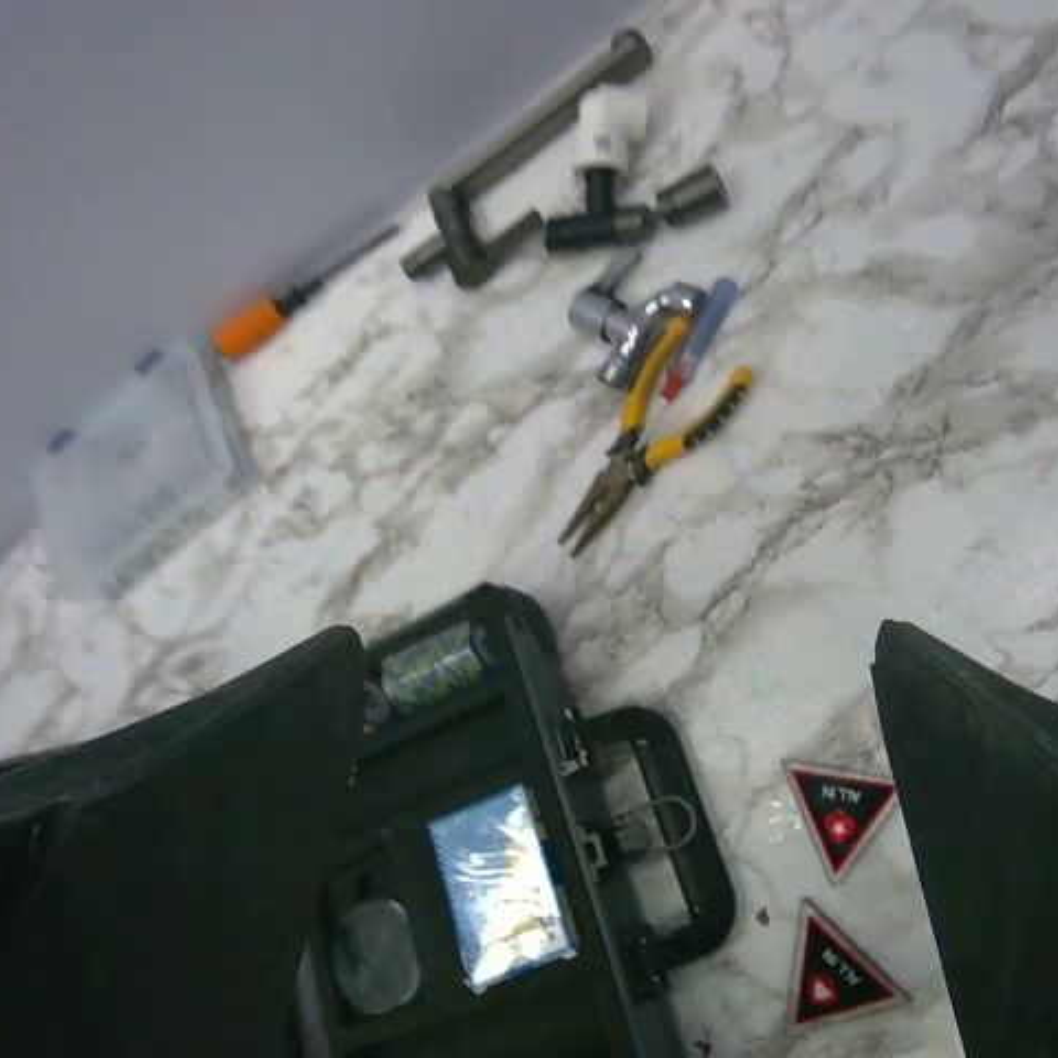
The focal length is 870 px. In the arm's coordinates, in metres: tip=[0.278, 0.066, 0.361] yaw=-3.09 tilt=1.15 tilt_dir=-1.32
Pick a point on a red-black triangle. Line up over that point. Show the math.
Red-black triangle: pixel (845, 805)
Spot straight below the gripper: (924, 711)
Gap right in the image ≈ -0.045 m
Gap up in the image ≈ -0.048 m
Image right, in the arm's axes = (cos(yaw), sin(yaw)) = (cos(-3.09), sin(-3.09)) = (-0.999, -0.052)
Image up, in the arm's axes = (-sin(yaw), cos(yaw)) = (0.052, -0.999)
Move = gap right × image right + gap up × image up = -0.045 × (-0.999, -0.052) + (-0.048) × (0.052, -0.999) = (0.042, 0.050) m
New position = tip + move = (0.278, 0.066) + (0.042, 0.050) = (0.320, 0.116) m
Length of the move = √(0.042² + 0.050²) = 0.065 m
Lined up to begin with (within 0.02 m)? 0.065 ≥ 0.02, so no
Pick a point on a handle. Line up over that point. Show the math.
Handle: pixel (633, 726)
Spot straight below the gripper: (924, 711)
Gap right in the image ≈ -0.158 m
Gap up in the image ≈ -0.004 m
Image right, in the arm's axes = (cos(yaw), sin(yaw)) = (cos(-3.09), sin(-3.09)) = (-0.999, -0.052)
Image up, in the arm's axes = (-sin(yaw), cos(yaw)) = (0.052, -0.999)
Move = gap right × image right + gap up × image up = -0.158 × (-0.999, -0.052) + (-0.004) × (0.052, -0.999) = (0.158, 0.012) m
New position = tip + move = (0.278, 0.066) + (0.158, 0.012) = (0.436, 0.078) m
Length of the move = √(0.158² + 0.012²) = 0.158 m
Lined up to begin with (within 0.02 m)? 0.158 ≥ 0.02, so no
